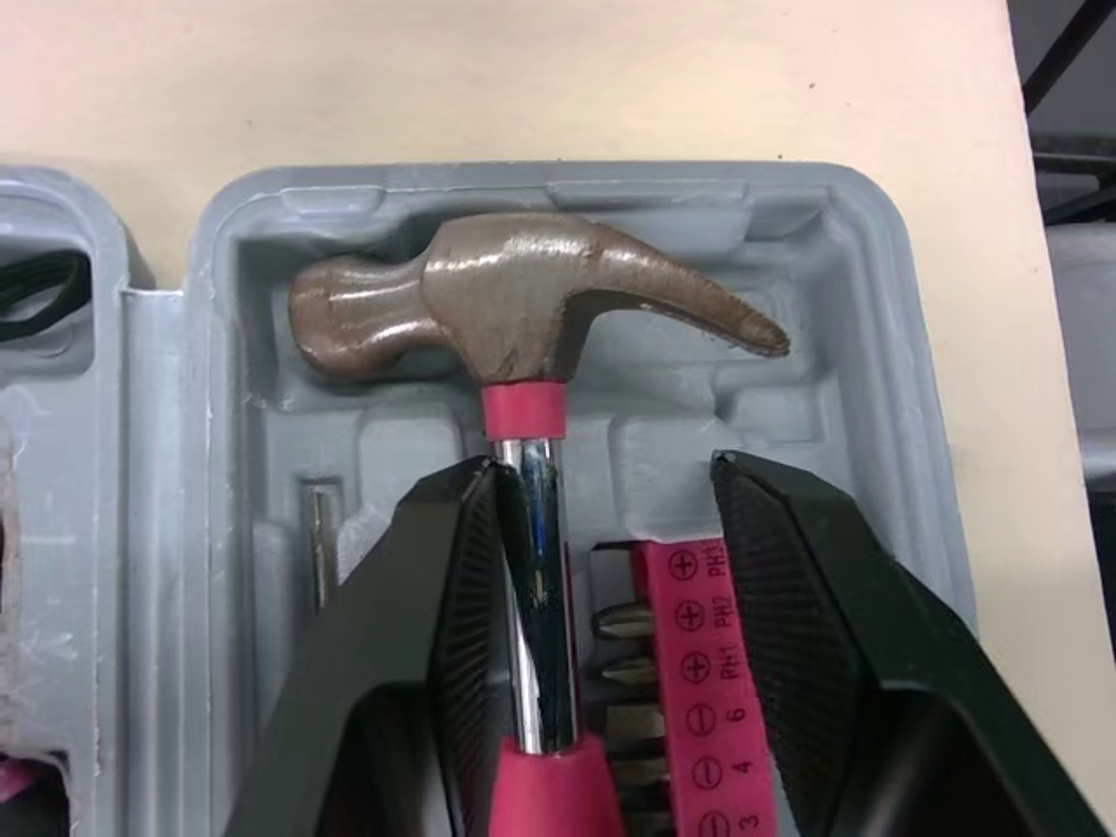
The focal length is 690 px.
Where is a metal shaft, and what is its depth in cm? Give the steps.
Pixel: (544, 661)
Endpoints: (527, 440), (549, 752)
Span in pixels = √((549 − 527)² + (752 − 440)²) = 313 px
Real span ≈ 4.3 cm
Distance = focal length × real span ÷ span in pixels = 690 × 4.3 ÷ 313 = 9.5 cm
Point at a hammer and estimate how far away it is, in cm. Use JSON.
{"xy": [506, 288], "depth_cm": 9.5}
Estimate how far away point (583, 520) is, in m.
0.114
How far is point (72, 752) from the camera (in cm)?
9.3
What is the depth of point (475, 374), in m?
0.098
